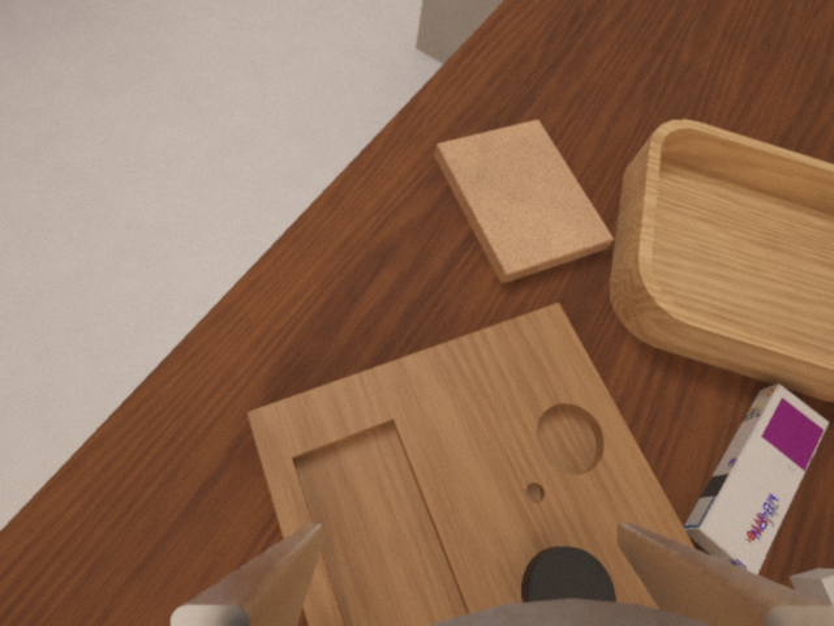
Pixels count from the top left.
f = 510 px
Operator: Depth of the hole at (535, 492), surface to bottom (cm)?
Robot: 0.4 centimetres
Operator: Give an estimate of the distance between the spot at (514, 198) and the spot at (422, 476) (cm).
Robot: 16.0 centimetres
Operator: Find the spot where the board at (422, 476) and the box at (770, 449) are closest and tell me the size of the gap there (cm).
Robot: 0.9 centimetres
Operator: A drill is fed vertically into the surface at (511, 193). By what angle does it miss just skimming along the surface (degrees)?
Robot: 90 deg
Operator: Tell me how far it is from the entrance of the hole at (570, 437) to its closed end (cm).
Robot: 0.8 centimetres
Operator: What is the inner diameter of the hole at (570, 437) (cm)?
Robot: 3.1 centimetres
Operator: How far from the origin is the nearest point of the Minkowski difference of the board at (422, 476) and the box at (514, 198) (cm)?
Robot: 2.5 centimetres
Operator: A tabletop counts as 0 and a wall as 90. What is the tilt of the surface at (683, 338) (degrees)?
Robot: 90 deg
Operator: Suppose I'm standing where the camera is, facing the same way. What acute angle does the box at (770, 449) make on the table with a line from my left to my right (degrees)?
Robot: 48 deg
